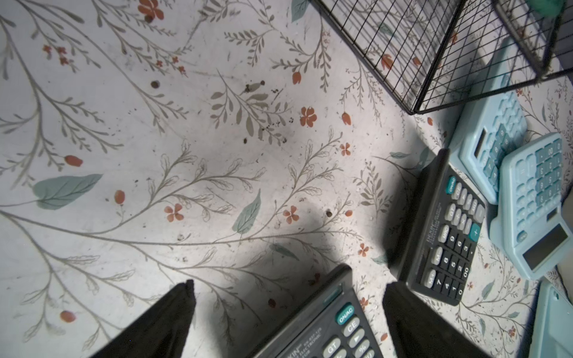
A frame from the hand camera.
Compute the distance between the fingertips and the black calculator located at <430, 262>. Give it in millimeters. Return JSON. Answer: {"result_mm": 173}
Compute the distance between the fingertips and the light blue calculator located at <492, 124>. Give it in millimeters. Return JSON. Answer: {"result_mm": 283}
